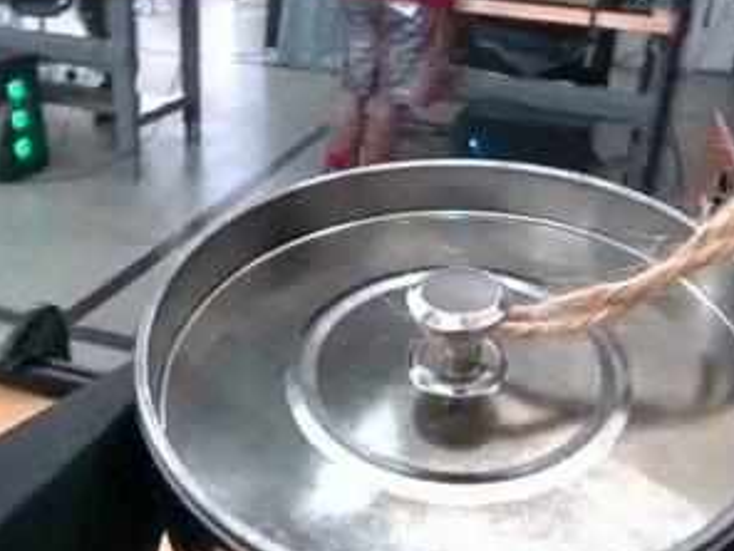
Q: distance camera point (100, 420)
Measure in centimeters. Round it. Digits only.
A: 8
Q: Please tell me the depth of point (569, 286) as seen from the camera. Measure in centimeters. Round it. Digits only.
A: 11
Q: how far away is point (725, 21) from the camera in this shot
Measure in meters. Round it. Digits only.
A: 4.55
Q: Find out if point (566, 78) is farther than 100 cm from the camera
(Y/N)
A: Y
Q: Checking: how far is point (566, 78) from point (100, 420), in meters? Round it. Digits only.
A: 3.16
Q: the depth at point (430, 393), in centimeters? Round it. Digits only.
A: 10
